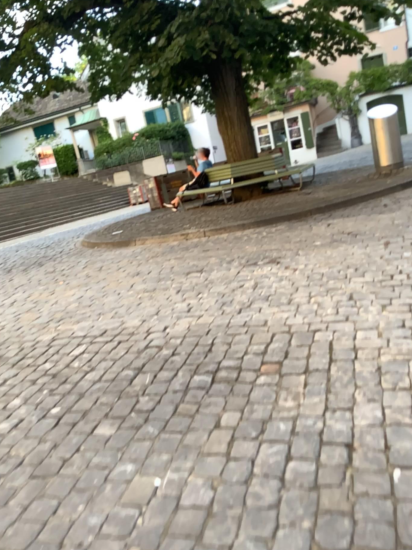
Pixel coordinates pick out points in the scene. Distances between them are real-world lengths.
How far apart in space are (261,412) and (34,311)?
3.21 metres

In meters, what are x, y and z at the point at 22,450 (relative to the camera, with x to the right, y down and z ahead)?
(-0.89, 0.85, 2.30)

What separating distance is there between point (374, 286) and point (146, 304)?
75.2 inches

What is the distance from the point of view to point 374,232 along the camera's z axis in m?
4.94

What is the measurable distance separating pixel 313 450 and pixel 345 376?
59 centimetres

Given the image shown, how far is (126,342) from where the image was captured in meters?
3.40

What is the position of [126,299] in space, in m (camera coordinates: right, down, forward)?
(-0.75, 0.24, 4.45)

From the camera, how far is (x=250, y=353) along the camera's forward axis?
9.41 ft

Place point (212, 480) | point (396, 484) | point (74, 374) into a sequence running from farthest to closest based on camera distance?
point (74, 374) > point (212, 480) > point (396, 484)

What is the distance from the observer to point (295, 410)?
2.20 metres

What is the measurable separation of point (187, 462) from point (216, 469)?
0.47 feet

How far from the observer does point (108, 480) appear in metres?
1.95

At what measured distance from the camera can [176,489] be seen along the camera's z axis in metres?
1.83

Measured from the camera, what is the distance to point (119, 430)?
2.30m

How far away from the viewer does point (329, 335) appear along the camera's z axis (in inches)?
114

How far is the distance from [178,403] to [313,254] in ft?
8.72

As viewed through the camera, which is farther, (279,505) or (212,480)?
(212,480)

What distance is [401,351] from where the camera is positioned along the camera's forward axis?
2.51m

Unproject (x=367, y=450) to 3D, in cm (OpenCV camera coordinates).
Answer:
(63, 69, 185)

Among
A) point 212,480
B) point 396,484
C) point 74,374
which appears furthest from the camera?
point 74,374

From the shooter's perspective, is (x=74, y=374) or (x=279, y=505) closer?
(x=279, y=505)

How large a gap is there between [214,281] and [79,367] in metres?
1.68
